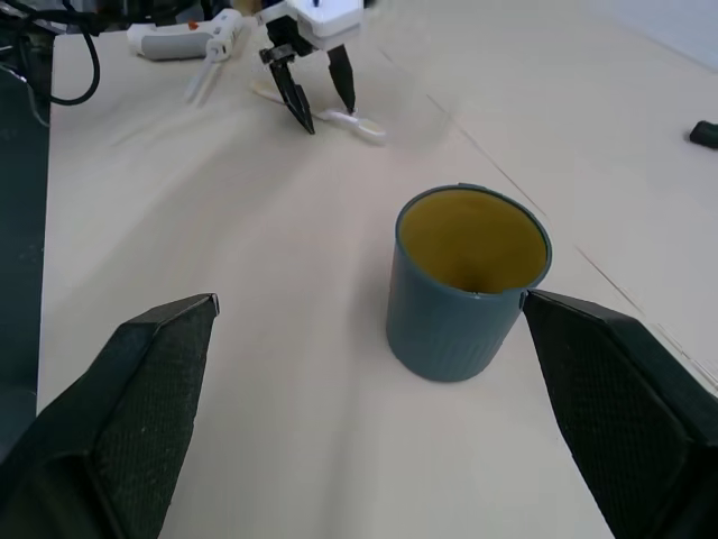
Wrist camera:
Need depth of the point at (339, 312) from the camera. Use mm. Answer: 300
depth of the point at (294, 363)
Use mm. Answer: 275
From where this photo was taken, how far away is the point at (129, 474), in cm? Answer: 6.1
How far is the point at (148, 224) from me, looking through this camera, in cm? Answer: 35.5
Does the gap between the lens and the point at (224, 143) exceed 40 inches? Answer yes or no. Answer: No
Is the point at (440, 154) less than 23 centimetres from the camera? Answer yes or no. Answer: No
